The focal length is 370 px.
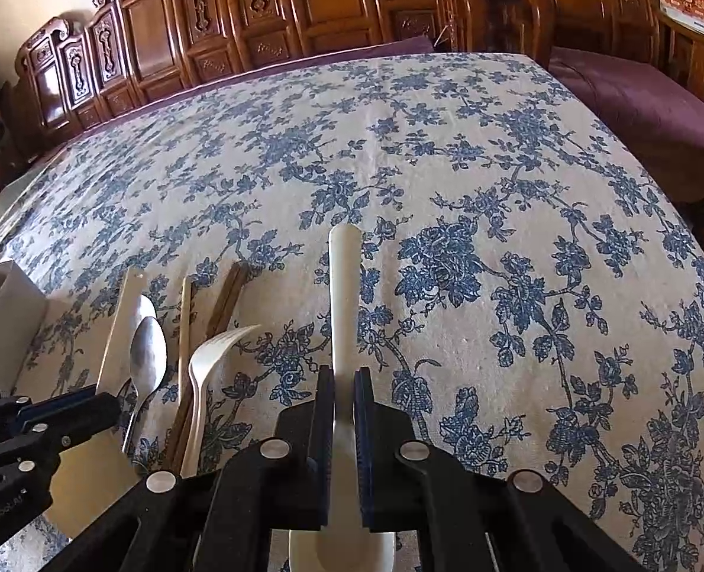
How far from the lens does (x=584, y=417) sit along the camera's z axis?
127 mm

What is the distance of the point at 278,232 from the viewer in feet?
0.788

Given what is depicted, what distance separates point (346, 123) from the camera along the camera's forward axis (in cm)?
33.6

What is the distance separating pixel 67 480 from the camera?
121 millimetres

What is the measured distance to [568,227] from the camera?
7.82 inches

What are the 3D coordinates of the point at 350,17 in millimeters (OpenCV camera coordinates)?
(1, -850, 925)

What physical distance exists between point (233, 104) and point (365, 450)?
508 millimetres

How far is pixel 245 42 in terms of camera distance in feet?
3.288

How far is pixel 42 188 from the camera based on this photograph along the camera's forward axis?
0.480m

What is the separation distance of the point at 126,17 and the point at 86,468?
1597 millimetres

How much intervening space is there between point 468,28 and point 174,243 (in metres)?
0.599

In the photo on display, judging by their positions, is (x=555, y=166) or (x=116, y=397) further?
(x=555, y=166)

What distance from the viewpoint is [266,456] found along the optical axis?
2.90 inches

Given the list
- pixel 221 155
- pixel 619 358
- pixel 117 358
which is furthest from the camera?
pixel 221 155

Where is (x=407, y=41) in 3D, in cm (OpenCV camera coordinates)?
(17.2, -73.7, 90.9)

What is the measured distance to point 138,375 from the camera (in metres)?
0.178

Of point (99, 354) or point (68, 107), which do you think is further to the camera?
point (68, 107)

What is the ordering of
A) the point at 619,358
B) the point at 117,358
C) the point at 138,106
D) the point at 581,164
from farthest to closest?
the point at 138,106, the point at 581,164, the point at 117,358, the point at 619,358

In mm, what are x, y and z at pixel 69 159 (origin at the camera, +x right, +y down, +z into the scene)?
(-567, -258, 538)

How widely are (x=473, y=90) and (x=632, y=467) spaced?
0.390m

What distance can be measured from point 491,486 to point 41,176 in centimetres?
88.0

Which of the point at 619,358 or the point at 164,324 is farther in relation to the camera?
the point at 164,324

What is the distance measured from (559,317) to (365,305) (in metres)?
0.100
